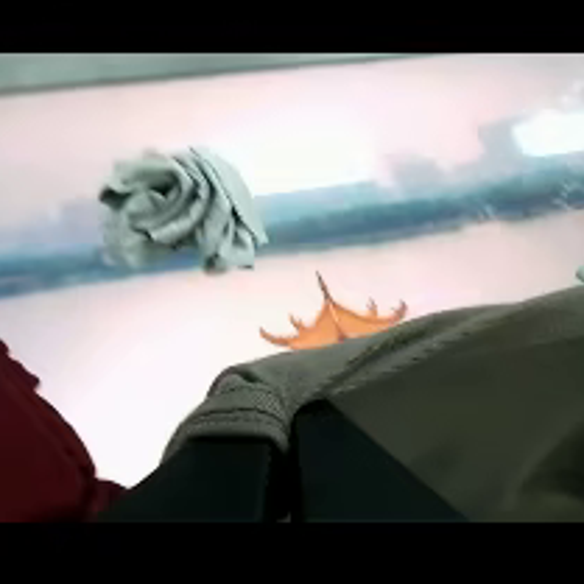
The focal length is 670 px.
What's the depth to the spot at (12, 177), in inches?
The spot at (12, 177) sits about 38.7 inches away.
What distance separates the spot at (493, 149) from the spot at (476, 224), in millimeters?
That's roughly 177 millimeters.
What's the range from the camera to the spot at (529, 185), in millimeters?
1056 millimeters from the camera.
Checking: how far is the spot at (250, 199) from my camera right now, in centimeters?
Maybe 99.3 centimeters.
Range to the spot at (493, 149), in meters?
About 1.101 meters.
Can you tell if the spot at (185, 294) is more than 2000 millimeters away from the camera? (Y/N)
N
